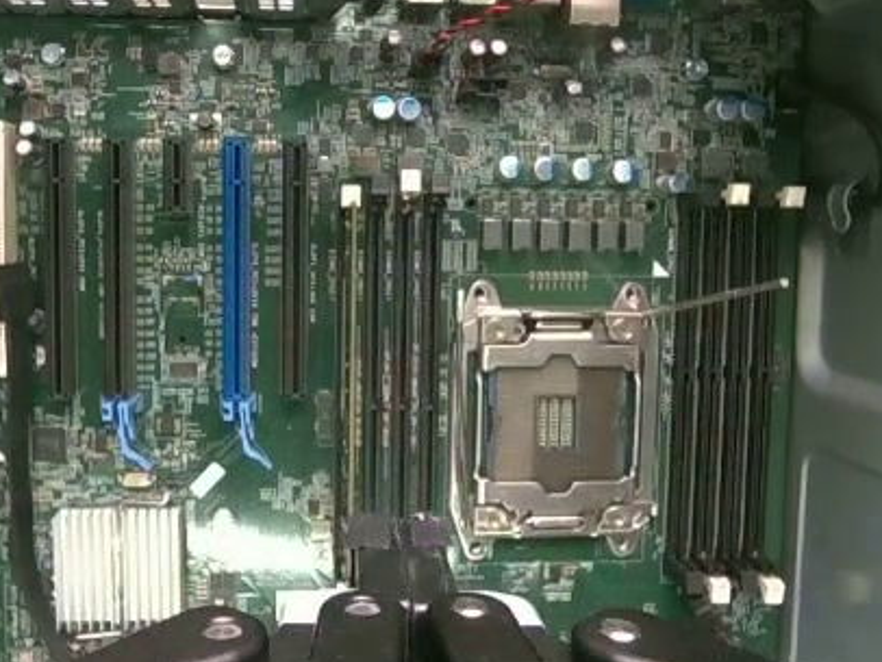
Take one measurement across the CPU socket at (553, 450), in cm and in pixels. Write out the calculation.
Real size ≈ 8.4 cm
Edge pixels: (553, 309), (553, 537)
Apparent size = 537 − 309 = 228 px
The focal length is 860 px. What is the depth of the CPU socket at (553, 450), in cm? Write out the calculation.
Depth = focal length × real size / apparent size = 860 × 8.4 / 228 = 31.7 cm
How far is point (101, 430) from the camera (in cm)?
30.3
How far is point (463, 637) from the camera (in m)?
0.103
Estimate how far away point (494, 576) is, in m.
0.316
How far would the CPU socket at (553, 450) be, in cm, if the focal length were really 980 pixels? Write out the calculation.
Depth = focal length × real size / apparent size = 980 × 8.4 / 228 = 36.1 cm
